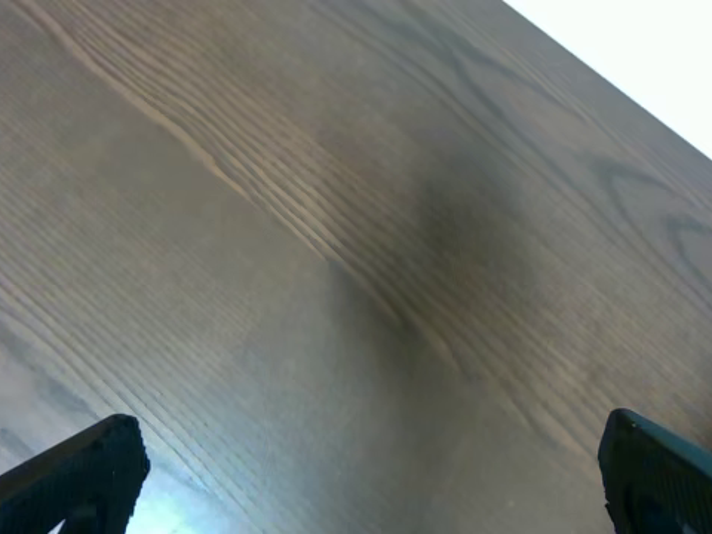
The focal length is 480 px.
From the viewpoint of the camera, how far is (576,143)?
1.546ft

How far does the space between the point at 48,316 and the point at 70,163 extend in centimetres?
12.2

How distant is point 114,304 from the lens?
355 millimetres

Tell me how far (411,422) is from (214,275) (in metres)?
0.189

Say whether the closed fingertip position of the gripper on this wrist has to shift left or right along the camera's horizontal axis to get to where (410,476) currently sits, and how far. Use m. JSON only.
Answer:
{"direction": "right", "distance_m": 0.040}

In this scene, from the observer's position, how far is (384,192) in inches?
16.55

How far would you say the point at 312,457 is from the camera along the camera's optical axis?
34.8 centimetres

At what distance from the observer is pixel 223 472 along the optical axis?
33.5cm

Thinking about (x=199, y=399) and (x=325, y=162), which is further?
(x=325, y=162)

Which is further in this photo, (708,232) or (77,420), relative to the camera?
(708,232)

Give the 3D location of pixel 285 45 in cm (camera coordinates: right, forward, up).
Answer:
(-6.5, 44.8, 20.6)

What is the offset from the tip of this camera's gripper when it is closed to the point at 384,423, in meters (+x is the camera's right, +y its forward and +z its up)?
(0.022, 0.269, -0.085)

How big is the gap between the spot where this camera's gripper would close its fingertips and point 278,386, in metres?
0.275

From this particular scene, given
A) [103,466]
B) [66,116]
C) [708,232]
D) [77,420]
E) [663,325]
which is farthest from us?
[708,232]

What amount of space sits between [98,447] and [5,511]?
0.020 meters

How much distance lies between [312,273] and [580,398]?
0.245 meters

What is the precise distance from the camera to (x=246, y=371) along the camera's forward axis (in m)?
0.357

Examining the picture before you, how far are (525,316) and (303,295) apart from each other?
0.189 meters

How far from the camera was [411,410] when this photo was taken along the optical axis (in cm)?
37.0

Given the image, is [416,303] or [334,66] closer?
[416,303]

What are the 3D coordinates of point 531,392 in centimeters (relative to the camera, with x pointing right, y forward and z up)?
(14.3, 39.0, -10.2)

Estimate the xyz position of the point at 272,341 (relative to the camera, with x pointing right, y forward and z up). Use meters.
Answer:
(-0.063, 0.367, -0.057)

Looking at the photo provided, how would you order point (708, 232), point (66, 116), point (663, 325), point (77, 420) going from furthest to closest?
point (708, 232) > point (663, 325) > point (66, 116) > point (77, 420)

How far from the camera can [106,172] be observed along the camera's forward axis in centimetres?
38.3

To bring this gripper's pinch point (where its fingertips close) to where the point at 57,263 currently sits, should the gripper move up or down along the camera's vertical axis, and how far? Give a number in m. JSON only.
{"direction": "up", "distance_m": 0.037}

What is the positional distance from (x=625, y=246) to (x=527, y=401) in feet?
0.592

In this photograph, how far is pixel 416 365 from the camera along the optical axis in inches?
14.98
